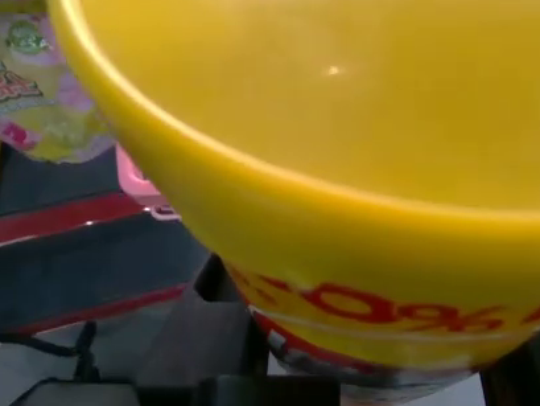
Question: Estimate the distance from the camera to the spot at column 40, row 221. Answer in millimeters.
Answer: 624 millimetres

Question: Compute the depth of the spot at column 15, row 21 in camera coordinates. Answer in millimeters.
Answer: 461 millimetres

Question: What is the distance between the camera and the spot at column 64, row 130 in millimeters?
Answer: 567 millimetres

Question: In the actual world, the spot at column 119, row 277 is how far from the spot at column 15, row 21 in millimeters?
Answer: 622 millimetres

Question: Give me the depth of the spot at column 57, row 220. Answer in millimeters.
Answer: 627 millimetres

